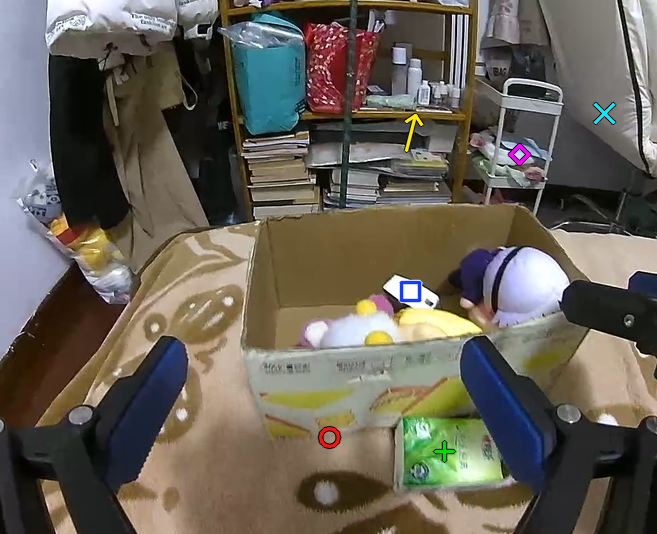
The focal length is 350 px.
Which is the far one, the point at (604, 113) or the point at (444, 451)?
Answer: Probably the point at (604, 113).
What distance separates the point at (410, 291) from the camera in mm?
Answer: 283 millimeters or so.
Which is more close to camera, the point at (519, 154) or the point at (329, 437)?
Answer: That would be the point at (329, 437).
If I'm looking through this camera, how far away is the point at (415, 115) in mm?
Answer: Approximately 918 millimeters.
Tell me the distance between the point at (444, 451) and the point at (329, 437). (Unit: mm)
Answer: Best guess: 89 millimeters.
